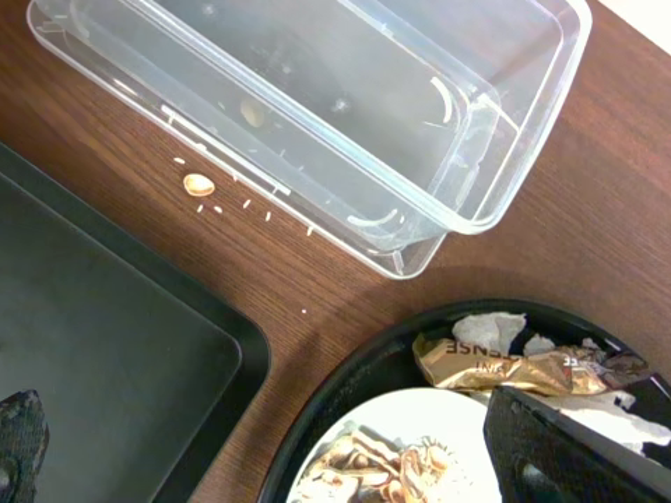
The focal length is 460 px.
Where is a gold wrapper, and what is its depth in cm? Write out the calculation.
Position in the image: (459, 365)
Edge pixels: (417, 362), (600, 374)
Size in pixels = √((600 − 417)² + (374 − 362)²) = 183 px
Physical size ≈ 11.9 cm
Depth = focal length × physical size / size in pixels = 460 × 11.9 / 183 = 29.9 cm
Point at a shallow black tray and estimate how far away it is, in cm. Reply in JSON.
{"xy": [378, 370], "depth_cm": 30.2}
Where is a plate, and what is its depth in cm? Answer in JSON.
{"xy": [413, 417], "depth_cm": 28.1}
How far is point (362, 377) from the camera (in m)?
0.298
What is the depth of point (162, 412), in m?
0.271
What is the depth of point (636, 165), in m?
0.402
